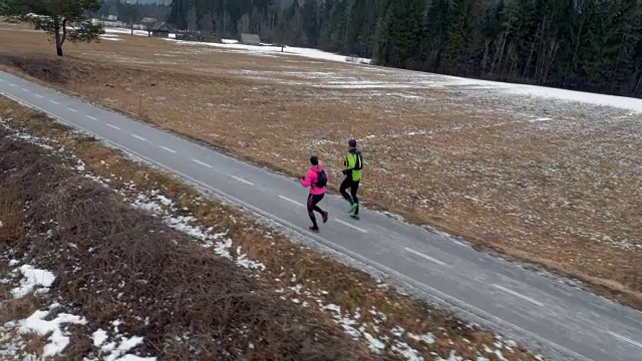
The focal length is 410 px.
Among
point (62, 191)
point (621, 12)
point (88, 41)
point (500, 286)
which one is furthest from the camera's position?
point (621, 12)

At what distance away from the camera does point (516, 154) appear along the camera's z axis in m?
24.9

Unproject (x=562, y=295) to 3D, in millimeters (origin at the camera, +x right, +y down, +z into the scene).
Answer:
(5180, 2466, 8836)

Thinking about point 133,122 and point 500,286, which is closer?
point 500,286

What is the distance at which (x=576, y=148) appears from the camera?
27859 mm

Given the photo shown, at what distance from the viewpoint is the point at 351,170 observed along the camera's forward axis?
1127cm

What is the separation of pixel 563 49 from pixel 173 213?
276 feet

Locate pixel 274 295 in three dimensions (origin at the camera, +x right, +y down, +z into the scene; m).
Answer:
(-0.92, 2.27, 8.13)

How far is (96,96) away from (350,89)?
27.3 meters

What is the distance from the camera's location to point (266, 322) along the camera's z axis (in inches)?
294

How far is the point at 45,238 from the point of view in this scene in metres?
10.4

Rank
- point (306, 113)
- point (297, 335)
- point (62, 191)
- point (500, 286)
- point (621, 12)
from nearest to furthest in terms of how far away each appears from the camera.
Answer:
point (297, 335) → point (500, 286) → point (62, 191) → point (306, 113) → point (621, 12)

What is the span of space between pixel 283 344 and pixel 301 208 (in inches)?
208

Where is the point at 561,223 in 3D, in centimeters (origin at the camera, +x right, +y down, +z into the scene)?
(880, 156, 1508)

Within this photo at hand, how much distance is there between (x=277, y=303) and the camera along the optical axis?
7.88 meters

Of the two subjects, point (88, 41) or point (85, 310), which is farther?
point (88, 41)

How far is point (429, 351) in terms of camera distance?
707cm

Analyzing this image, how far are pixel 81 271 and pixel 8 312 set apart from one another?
59.3 inches

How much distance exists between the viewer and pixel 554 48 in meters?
75.6

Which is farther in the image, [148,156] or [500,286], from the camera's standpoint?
[148,156]

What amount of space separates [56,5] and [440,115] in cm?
3416

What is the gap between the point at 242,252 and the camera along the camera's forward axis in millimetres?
9625

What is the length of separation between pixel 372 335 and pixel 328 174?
34.8 feet
